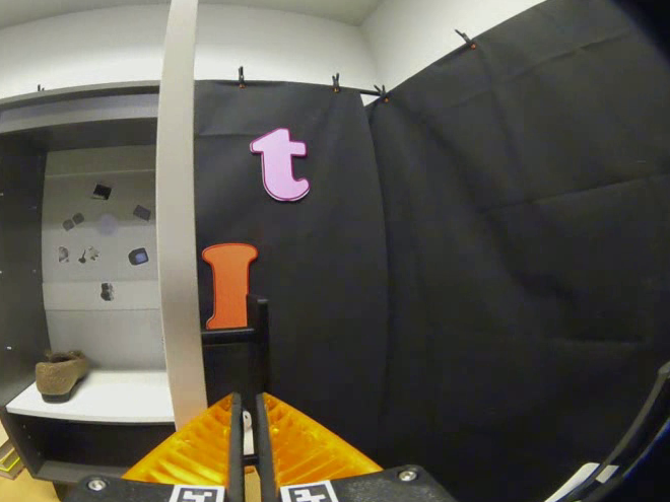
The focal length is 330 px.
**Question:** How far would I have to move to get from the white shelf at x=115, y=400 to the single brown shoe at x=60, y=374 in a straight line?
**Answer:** 0.109 m

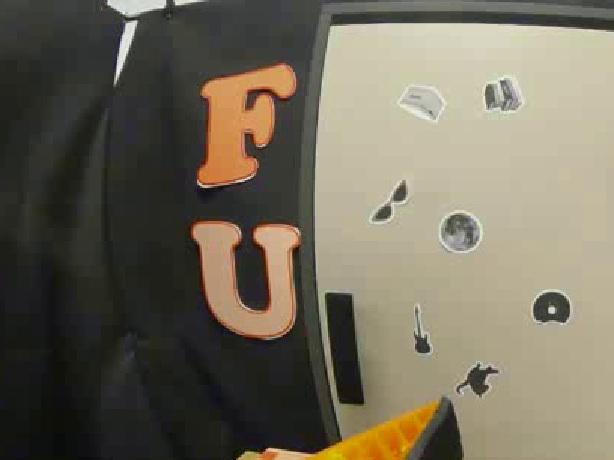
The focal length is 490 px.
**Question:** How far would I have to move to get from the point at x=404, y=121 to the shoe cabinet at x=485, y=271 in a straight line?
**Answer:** 0.190 m

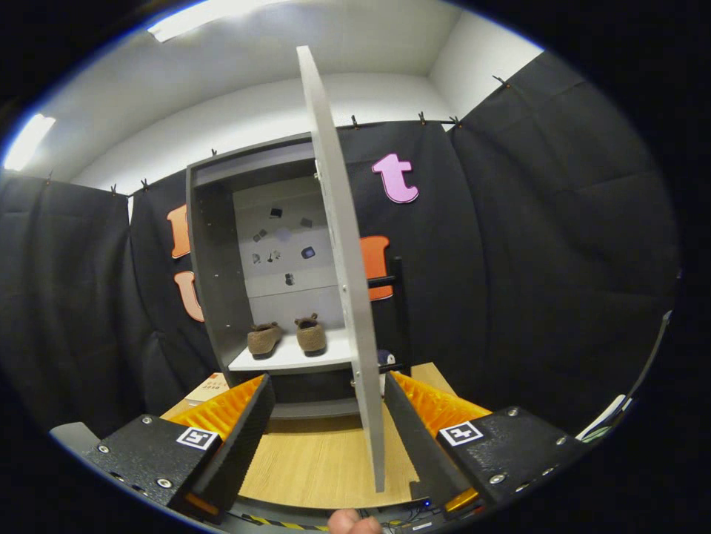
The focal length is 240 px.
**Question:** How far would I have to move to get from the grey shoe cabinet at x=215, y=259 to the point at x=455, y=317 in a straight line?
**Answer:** 0.918 m

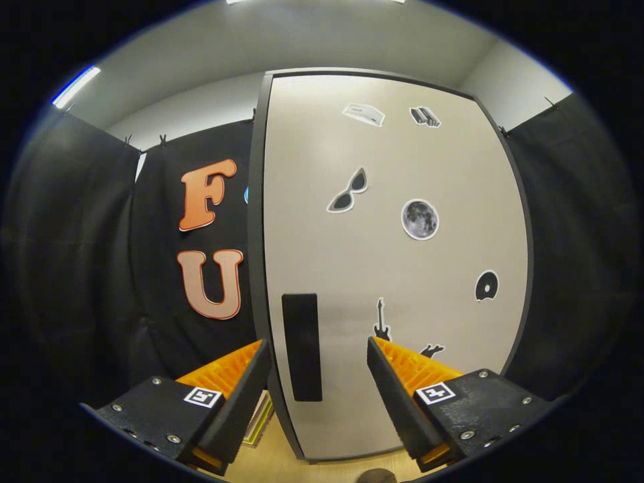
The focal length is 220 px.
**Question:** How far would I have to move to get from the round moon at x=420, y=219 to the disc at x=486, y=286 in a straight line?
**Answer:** 0.122 m

